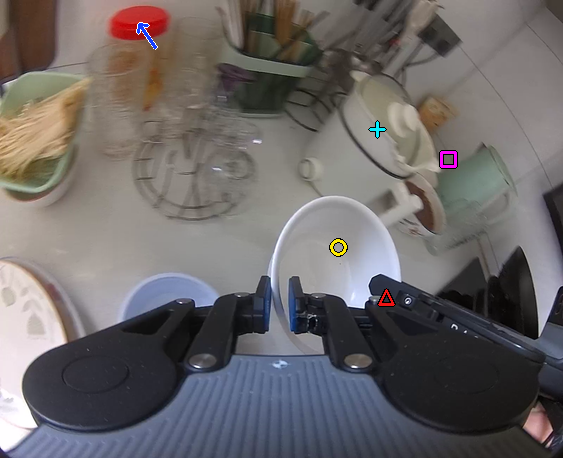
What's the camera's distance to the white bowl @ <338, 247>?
Around 0.209 meters
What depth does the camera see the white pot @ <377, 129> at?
Around 0.329 meters
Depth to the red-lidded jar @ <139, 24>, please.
Around 0.239 meters
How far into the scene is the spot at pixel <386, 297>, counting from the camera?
Around 0.180 meters
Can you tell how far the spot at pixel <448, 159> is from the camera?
Around 0.836 meters
